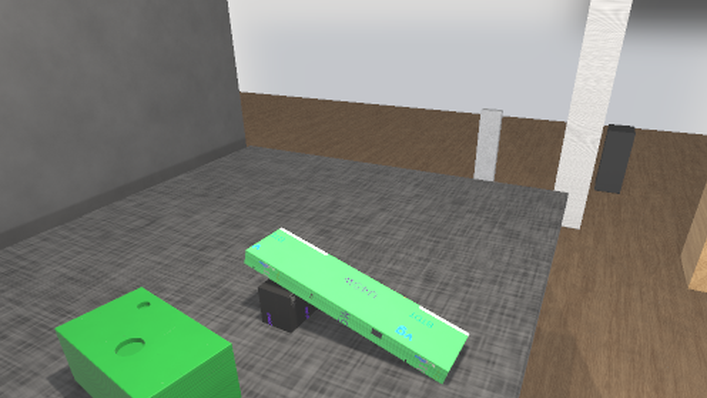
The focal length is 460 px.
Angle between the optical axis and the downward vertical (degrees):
67 deg
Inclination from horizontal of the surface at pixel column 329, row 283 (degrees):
16 deg
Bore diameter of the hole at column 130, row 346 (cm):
2.1 cm
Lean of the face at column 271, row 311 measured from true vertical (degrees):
0 deg
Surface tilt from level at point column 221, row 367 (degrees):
90 deg
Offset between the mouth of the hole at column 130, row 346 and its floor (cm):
0.4 cm
